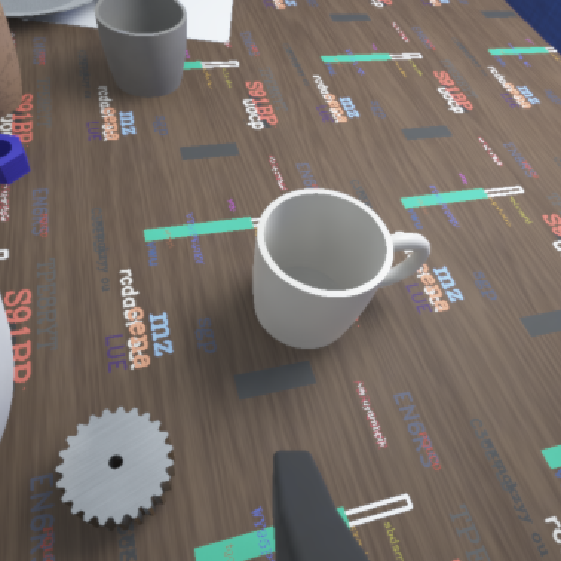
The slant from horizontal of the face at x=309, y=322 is 87°.
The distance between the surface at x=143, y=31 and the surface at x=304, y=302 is 31.6 cm.
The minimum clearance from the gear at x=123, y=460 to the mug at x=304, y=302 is 8.1 cm.
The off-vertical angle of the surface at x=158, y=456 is 90°.
